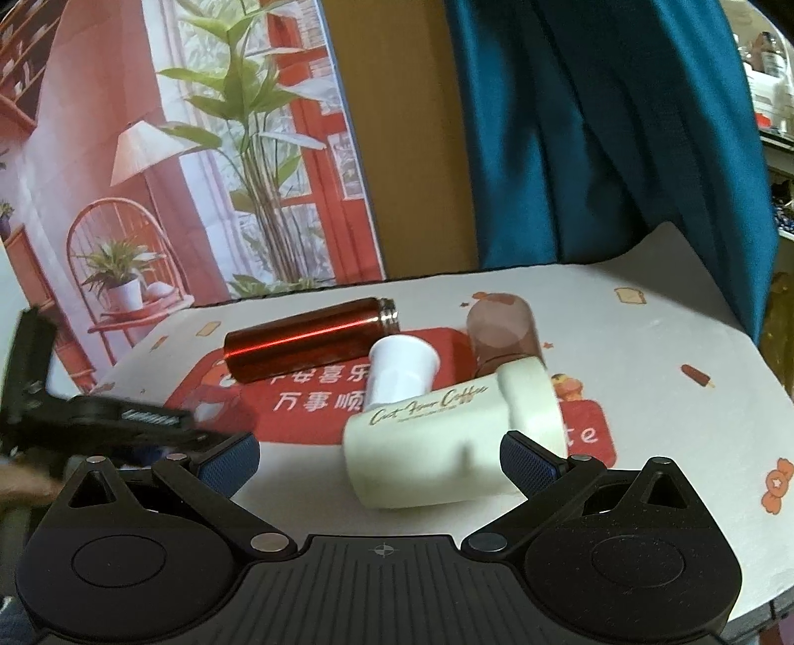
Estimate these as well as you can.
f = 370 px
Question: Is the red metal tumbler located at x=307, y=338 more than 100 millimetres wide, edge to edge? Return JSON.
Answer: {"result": false}

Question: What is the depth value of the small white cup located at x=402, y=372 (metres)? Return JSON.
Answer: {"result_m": 0.306}

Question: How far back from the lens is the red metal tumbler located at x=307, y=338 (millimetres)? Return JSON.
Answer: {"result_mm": 402}

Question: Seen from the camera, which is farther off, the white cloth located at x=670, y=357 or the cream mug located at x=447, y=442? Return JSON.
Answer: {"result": "white cloth"}

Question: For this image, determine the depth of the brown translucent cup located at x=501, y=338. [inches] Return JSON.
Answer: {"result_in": 12.3}

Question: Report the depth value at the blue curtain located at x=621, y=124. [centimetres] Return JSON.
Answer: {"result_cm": 30.9}

